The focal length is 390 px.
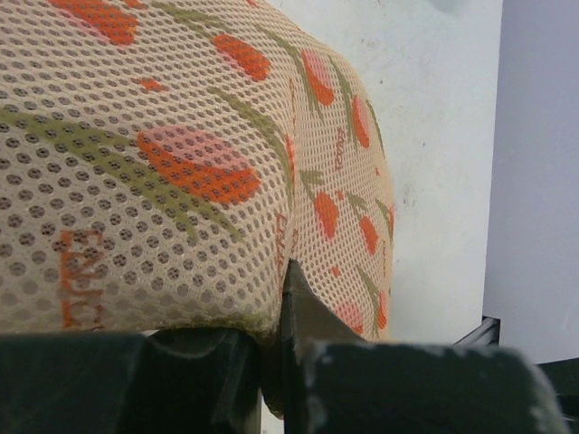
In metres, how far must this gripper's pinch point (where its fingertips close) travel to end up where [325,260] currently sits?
0.030

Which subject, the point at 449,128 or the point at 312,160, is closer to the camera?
the point at 312,160

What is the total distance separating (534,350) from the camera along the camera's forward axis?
637mm

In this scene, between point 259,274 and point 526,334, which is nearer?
point 259,274

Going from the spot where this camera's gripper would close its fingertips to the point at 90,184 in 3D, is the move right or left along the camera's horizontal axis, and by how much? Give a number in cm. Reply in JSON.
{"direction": "left", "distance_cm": 3.3}

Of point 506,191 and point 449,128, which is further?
point 506,191

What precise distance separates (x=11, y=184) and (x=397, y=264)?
0.408m

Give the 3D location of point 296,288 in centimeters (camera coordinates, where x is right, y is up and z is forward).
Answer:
(0.2, -2.0, 10.8)

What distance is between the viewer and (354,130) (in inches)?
8.04

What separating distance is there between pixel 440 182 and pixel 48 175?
0.478m

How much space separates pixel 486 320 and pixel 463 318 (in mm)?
108

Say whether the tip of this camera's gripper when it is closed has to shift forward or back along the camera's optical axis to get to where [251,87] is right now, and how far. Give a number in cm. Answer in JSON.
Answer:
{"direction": "back", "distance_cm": 2.7}

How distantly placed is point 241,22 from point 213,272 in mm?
96

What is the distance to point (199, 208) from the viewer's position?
0.088m

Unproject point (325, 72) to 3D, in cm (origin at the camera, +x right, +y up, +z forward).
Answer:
(1.7, 6.7, 18.4)

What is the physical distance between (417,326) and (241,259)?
448 mm

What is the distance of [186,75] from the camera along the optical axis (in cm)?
10.8

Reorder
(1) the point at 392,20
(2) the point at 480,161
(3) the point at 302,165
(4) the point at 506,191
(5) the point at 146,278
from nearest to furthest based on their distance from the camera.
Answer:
(5) the point at 146,278, (3) the point at 302,165, (1) the point at 392,20, (2) the point at 480,161, (4) the point at 506,191

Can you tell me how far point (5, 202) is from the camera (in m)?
0.070

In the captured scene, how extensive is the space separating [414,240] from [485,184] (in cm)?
21.7

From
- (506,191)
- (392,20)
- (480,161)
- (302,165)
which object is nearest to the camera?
(302,165)

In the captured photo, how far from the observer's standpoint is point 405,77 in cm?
41.5

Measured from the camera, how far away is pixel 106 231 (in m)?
0.076

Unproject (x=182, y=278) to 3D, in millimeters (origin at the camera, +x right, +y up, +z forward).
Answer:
(-22, -13, 80)

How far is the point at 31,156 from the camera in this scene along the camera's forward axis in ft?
0.244

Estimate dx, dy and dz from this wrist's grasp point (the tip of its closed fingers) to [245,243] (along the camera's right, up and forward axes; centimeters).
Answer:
(-0.4, 1.3, -5.7)

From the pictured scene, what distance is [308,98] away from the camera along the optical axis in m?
0.168
